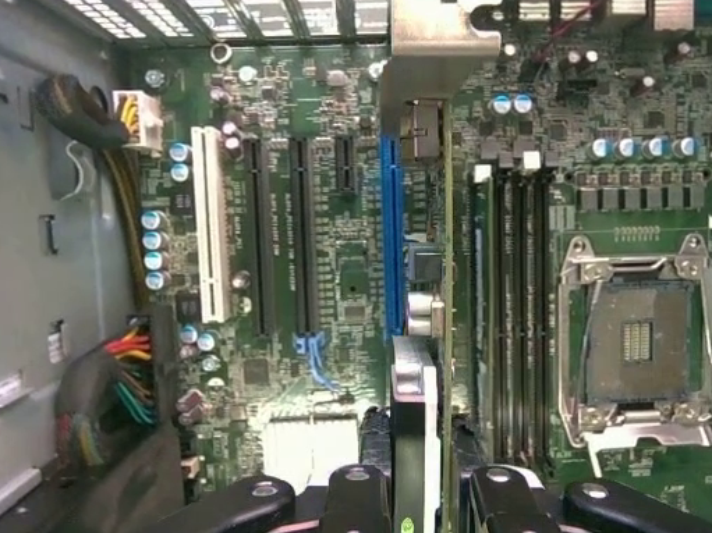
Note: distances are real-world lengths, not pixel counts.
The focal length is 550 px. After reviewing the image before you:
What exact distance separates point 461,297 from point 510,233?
3.8 centimetres

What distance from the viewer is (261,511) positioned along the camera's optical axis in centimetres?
9.2

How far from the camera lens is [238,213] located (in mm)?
258

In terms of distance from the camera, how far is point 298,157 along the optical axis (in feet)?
0.808

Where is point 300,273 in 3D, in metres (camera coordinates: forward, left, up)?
(0.252, 0.025, -0.003)

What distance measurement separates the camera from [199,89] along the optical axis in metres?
0.254

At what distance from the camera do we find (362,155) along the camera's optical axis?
0.838 ft

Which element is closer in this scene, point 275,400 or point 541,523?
point 541,523

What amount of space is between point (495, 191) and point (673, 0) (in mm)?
106

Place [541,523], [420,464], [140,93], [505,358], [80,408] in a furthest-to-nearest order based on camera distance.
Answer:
[505,358] → [140,93] → [80,408] → [420,464] → [541,523]

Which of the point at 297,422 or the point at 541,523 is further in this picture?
the point at 297,422

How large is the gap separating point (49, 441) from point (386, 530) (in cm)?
15.8

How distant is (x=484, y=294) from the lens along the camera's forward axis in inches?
10.10

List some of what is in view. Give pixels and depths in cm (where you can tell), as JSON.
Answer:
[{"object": "gpu", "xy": [420, 370]}, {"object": "motherboard", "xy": [336, 287], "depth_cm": 26.1}]

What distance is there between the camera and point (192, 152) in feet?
0.806

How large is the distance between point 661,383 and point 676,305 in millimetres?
39

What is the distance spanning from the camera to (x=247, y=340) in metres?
0.264

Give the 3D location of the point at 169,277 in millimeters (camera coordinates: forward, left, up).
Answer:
(260, 86, -5)
